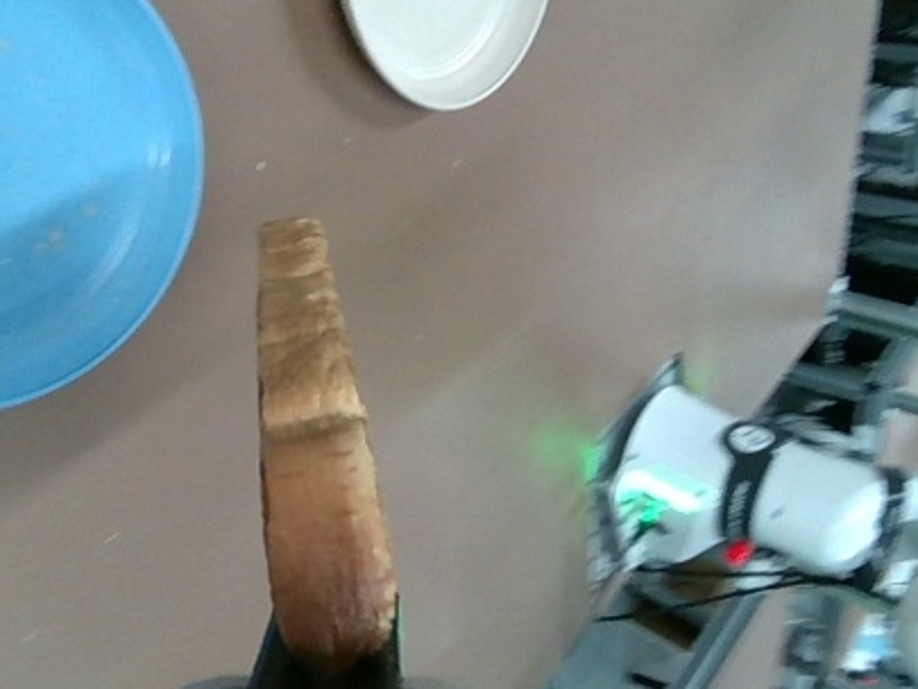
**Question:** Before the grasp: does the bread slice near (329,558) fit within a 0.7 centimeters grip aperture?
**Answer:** No.

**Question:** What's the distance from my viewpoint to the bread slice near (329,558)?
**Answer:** Approximately 13.2 centimeters.

